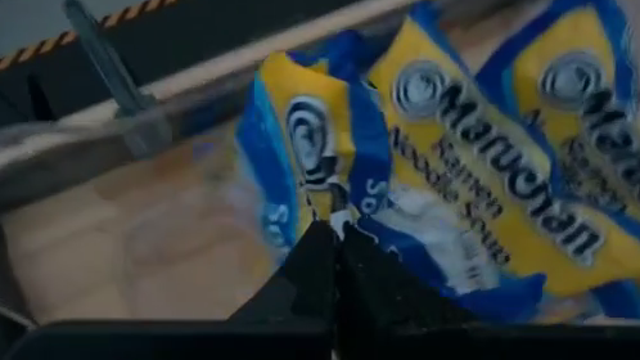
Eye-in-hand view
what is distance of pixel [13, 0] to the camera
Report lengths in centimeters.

The depth is 115.9 centimeters.

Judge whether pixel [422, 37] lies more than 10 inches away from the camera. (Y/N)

N

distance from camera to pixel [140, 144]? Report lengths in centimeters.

I'd estimate 21.4 centimeters.

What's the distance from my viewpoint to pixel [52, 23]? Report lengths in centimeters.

Looks like 115.2 centimeters.

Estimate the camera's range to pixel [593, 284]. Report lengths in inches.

Maybe 5.9 inches.

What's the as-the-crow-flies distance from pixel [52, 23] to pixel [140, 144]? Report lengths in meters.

Estimated: 1.240 meters.

